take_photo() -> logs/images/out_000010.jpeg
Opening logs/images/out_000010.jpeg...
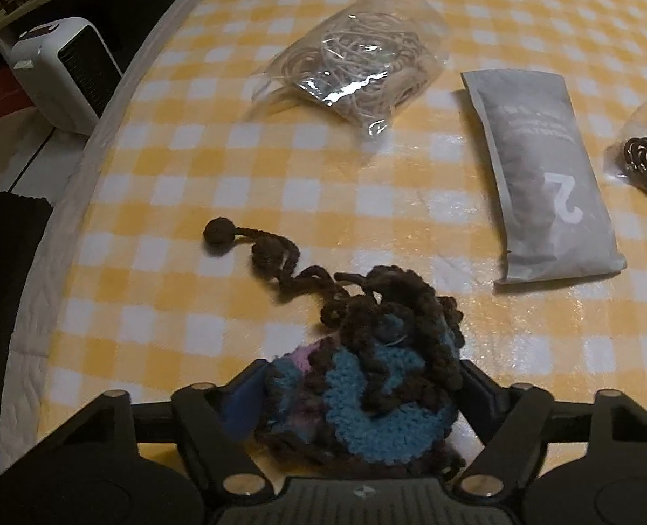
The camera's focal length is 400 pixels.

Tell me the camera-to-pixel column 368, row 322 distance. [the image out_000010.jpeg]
13.7 cm
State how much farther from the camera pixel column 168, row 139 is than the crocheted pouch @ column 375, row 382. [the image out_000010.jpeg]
11.1 cm
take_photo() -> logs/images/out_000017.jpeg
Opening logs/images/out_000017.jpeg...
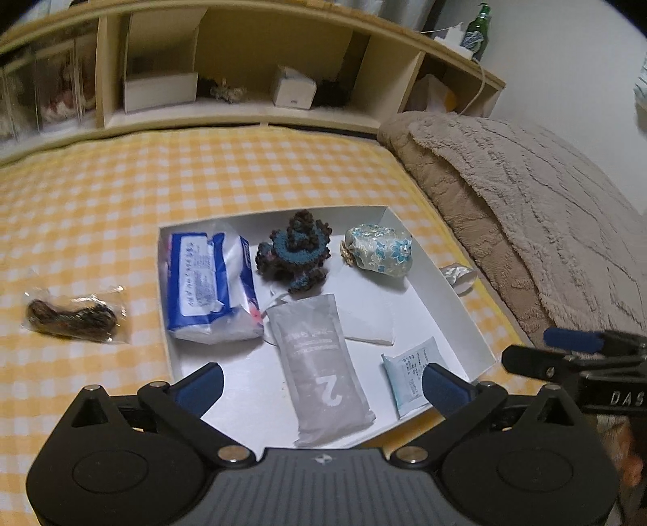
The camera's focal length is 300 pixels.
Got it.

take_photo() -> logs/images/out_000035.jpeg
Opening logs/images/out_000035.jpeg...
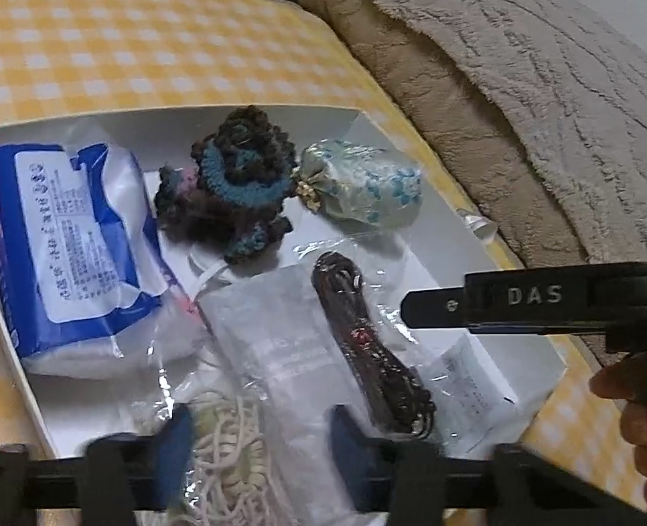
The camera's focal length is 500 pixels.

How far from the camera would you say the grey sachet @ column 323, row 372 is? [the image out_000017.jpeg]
27.3 cm
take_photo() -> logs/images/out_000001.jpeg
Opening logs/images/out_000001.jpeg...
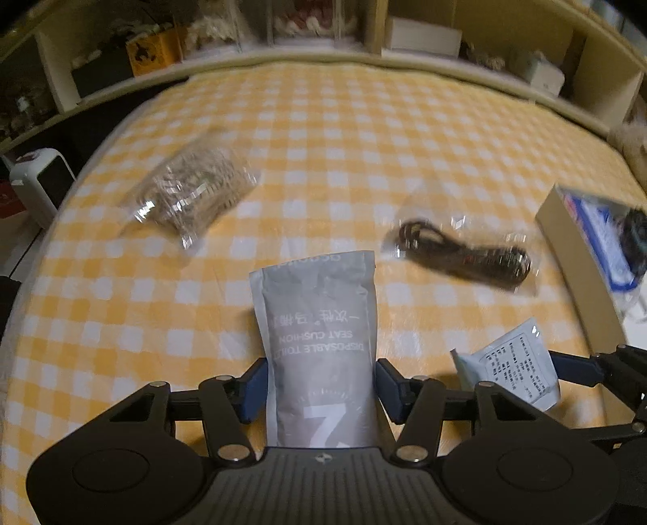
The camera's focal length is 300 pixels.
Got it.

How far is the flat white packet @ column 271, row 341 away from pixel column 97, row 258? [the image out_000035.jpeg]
9.6 cm
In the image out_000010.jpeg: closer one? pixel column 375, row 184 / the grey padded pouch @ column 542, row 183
the grey padded pouch @ column 542, row 183
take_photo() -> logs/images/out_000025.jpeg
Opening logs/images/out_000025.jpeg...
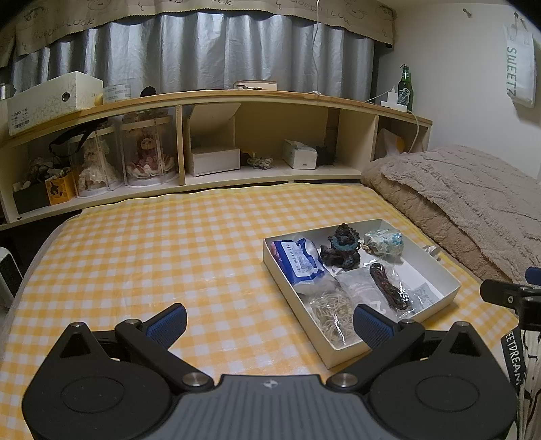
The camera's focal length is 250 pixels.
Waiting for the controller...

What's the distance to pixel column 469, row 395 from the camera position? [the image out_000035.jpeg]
31.6 cm
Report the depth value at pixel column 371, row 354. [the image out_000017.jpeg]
32.6 cm
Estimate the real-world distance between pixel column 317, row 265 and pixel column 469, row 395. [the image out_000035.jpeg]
13.3 cm
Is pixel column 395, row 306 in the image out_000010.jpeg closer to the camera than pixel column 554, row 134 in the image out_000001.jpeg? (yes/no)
yes
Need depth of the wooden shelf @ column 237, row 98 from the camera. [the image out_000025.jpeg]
63.7 cm
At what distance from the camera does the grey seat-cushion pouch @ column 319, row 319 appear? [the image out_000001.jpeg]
14.8 cm
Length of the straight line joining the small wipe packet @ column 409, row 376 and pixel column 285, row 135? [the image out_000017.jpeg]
51.9 cm
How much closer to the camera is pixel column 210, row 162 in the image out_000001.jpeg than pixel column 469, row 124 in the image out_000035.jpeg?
32.5 cm
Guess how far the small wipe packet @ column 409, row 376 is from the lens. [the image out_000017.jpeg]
30.4 cm
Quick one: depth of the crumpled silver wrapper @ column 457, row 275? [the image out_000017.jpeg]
43.7 cm
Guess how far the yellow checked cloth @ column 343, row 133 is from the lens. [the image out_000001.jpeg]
30.7 cm
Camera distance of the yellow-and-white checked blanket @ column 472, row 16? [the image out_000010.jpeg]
27.0 cm
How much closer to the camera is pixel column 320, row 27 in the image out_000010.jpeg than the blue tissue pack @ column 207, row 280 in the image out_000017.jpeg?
5.4 cm
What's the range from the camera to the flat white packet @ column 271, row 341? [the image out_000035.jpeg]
24.8 cm
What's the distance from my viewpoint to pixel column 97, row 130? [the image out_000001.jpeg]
47.8 cm
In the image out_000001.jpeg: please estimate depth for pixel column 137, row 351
18.2 cm
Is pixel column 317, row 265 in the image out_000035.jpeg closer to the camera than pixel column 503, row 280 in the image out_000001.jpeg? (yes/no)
no
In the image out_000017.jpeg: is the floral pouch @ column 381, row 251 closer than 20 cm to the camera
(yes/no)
no
